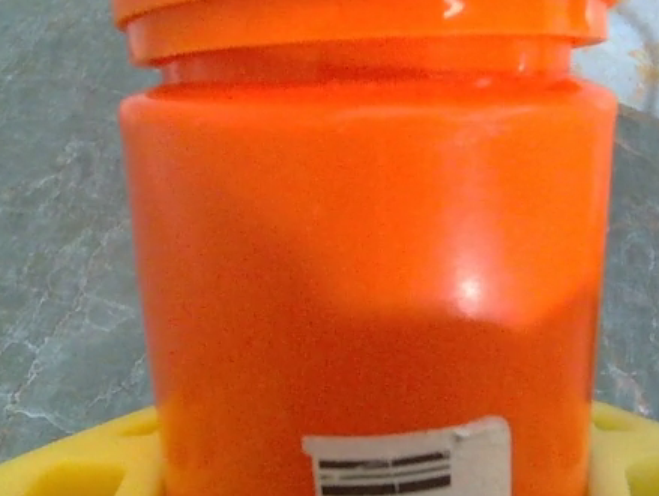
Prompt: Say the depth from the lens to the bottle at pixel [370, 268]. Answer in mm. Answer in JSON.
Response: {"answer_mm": 48}

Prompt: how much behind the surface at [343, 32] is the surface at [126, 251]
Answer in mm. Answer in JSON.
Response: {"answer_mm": 328}

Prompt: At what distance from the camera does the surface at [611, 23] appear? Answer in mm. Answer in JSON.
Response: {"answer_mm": 577}

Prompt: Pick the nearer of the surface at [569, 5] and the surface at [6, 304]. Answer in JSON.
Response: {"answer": "surface at [569, 5]"}

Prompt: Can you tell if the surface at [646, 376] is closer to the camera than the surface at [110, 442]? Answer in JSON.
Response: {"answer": false}

